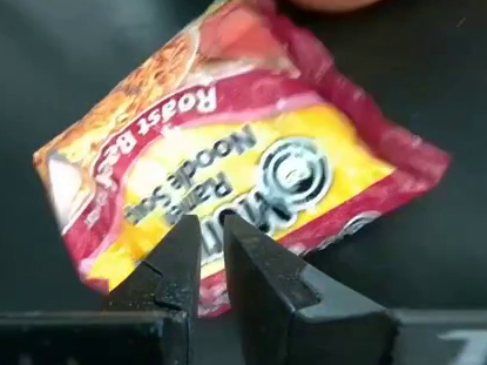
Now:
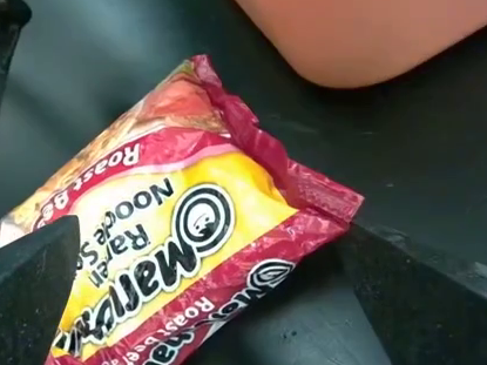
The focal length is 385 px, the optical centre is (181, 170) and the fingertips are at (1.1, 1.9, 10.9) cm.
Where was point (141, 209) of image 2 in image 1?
[221, 157]
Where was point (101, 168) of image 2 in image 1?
[170, 110]
